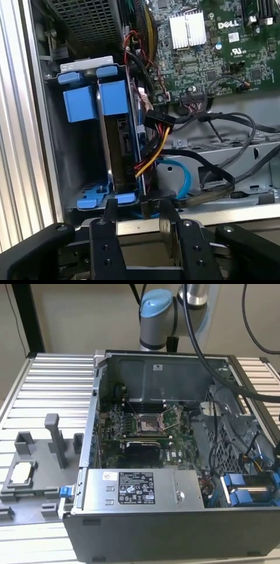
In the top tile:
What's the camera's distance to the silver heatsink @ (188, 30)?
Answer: Approximately 30.5 cm.
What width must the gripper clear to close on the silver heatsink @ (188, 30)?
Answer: About 4.4 cm.
